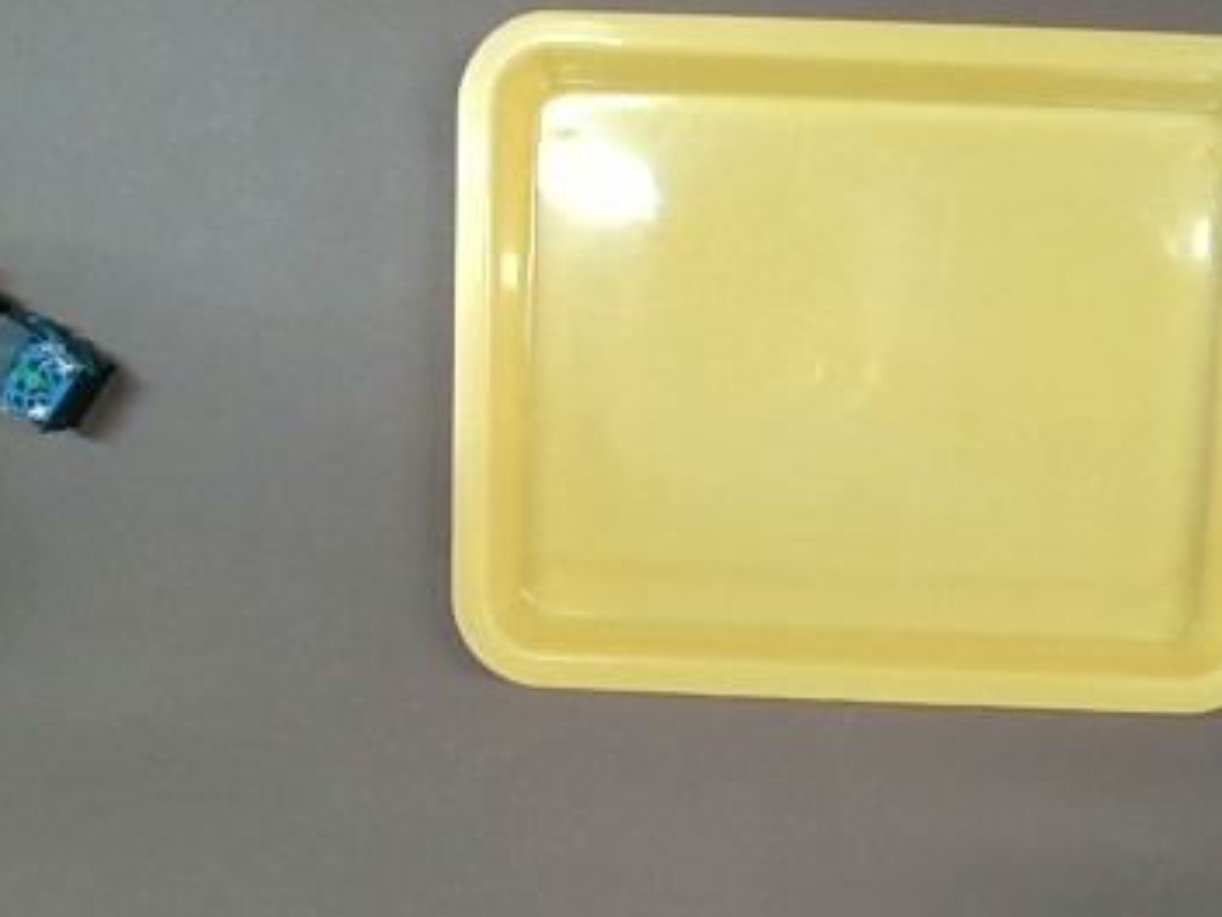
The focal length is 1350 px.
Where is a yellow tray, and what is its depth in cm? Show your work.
Pixel: (880, 338)
Endpoints: (866, 696), (893, 27)
Apparent size = sqrt((893 - 866)**2 + (696 - 27)**2) = 670 px
True size ~ 26.7 cm
Distance = focal length * true size / apparent size = 1350 * 26.7 / 670 = 53.8 cm
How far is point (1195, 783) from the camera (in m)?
0.574
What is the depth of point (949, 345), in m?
0.556
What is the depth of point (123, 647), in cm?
57.6
